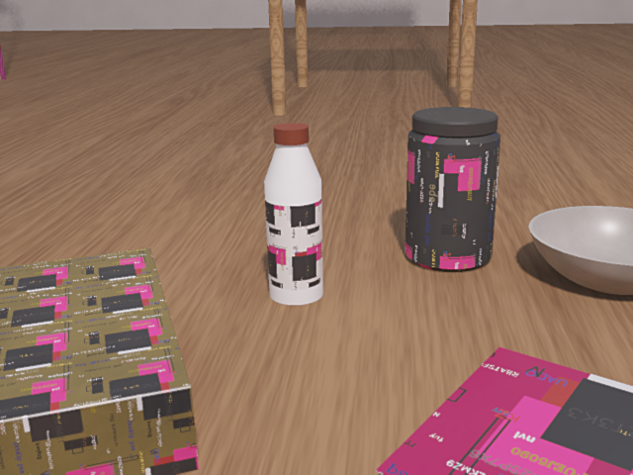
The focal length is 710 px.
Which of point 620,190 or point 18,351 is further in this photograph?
point 620,190

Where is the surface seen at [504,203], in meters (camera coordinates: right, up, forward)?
(0.237, 0.043, 0.897)

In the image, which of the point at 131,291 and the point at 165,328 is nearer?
the point at 165,328

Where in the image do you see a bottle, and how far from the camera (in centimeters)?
(294,219), 60.7 centimeters

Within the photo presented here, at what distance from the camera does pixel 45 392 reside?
40.3 cm

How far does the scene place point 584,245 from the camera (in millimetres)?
720

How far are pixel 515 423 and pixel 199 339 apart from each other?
26.0 centimetres

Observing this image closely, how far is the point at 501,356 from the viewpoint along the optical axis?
1.694ft

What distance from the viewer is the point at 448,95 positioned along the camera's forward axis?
5.470ft

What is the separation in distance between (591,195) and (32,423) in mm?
756

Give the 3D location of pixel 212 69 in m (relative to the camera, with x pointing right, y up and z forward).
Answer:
(-0.322, 0.517, 2.198)

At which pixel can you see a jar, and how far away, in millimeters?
(451, 188), 661 millimeters

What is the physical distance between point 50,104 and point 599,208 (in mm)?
1330

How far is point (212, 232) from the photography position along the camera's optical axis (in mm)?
819

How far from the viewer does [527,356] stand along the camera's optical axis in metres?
0.516

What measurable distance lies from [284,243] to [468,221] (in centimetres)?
18.1

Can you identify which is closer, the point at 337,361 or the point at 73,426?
the point at 73,426

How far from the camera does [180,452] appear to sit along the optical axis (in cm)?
41.8

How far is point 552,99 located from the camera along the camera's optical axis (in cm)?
159.0
